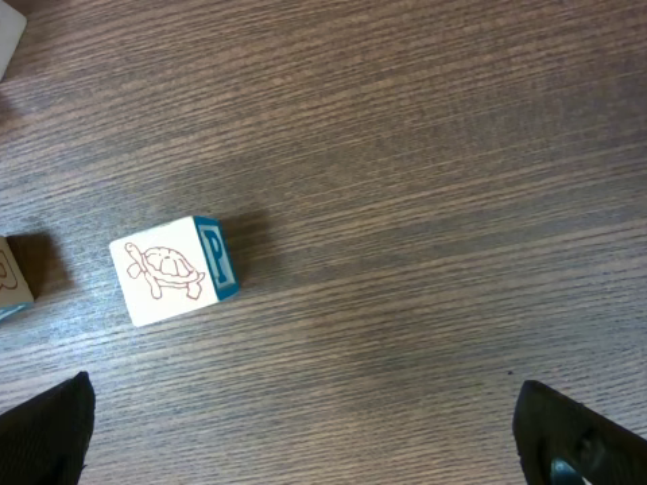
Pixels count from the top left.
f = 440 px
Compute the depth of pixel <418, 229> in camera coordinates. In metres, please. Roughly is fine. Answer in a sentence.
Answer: Pixel <418, 229> lies at roughly 0.17 metres from the camera.
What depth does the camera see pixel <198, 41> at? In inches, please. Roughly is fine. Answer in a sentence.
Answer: Pixel <198, 41> has a depth from the camera of 7 inches.
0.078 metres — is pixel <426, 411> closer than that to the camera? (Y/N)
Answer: N
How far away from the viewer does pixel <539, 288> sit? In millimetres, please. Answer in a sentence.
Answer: Pixel <539, 288> appears at a camera distance of 164 millimetres.
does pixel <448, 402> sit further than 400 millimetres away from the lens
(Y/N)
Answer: N
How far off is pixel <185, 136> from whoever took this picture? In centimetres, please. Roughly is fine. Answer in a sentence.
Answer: Seen from the camera, pixel <185, 136> lies at a depth of 17 centimetres.
